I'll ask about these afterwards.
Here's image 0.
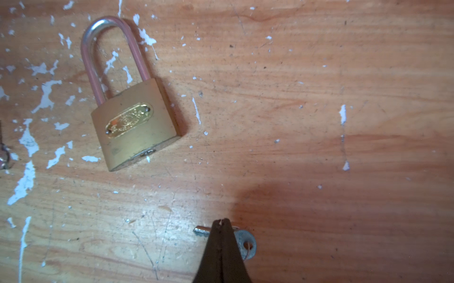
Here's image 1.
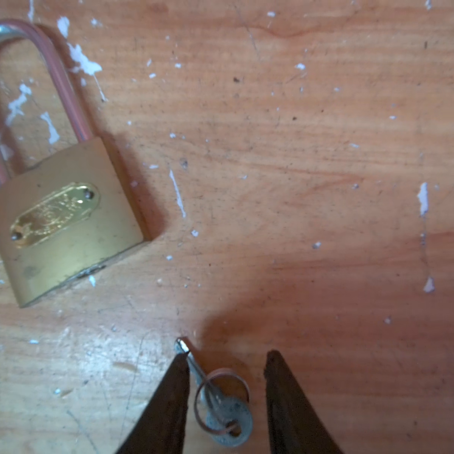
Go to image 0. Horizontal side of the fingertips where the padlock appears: left
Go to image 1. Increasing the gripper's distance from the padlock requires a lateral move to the right.
